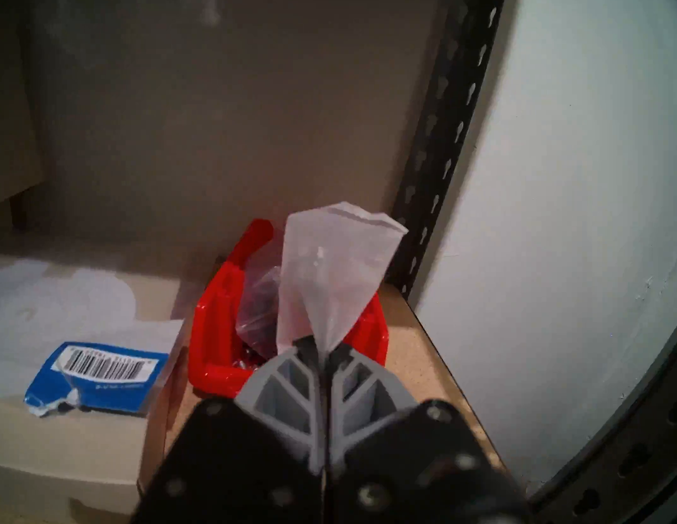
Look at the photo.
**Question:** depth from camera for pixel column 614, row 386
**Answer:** ~0.637m

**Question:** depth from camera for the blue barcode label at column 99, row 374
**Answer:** ~0.119m

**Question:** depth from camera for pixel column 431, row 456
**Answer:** ~0.063m

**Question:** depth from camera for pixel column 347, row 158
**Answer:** ~0.332m

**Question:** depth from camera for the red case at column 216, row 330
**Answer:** ~0.170m

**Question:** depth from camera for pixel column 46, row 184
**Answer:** ~0.283m

